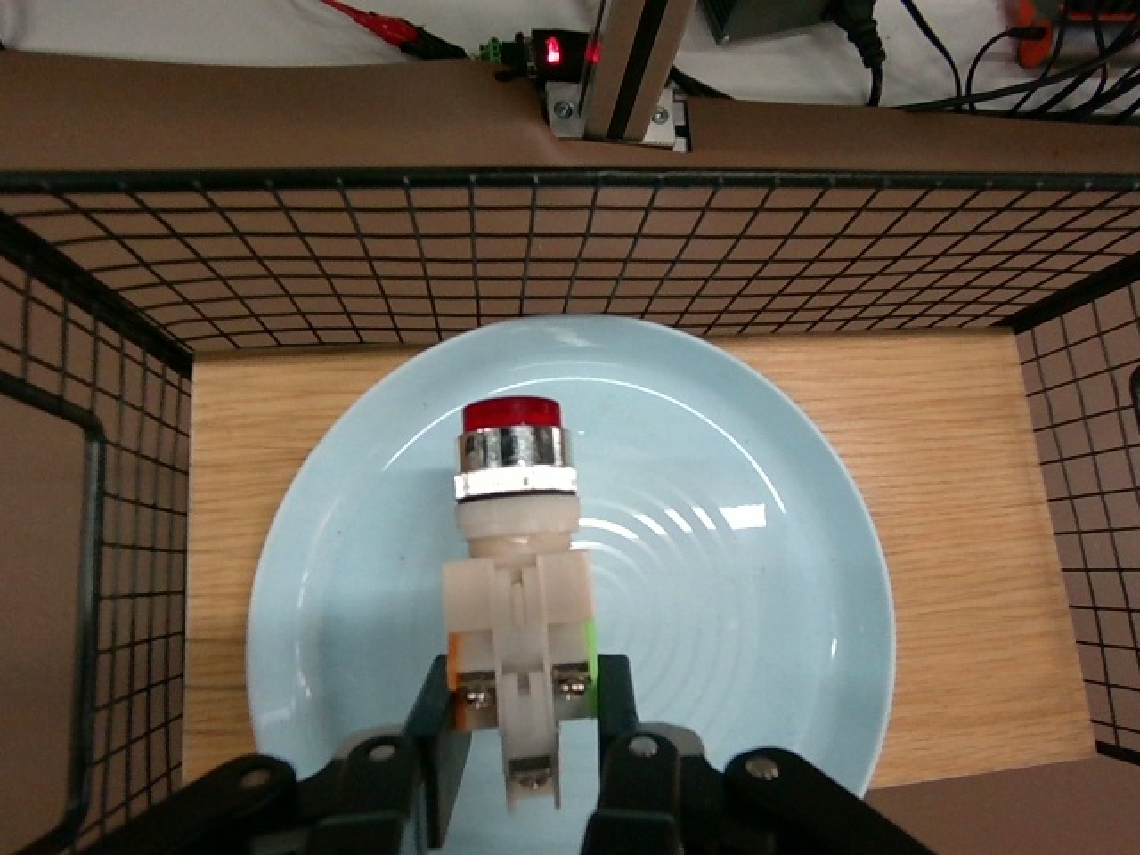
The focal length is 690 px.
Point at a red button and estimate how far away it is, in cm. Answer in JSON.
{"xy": [492, 410], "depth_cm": 14.7}
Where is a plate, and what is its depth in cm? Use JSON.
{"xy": [741, 586], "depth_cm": 21.9}
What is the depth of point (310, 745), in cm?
18.4
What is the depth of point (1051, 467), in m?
0.25
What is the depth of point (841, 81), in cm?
46.3
